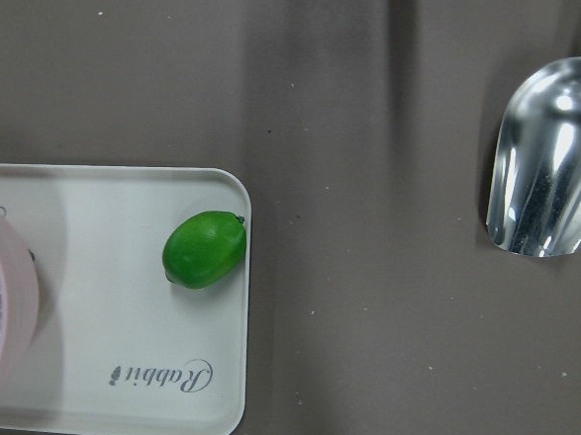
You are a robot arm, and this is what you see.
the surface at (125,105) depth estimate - 39.6cm.
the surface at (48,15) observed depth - 40.5cm.
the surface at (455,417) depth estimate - 36.7cm.
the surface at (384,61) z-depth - 38.2cm.
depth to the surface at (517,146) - 34.2cm.
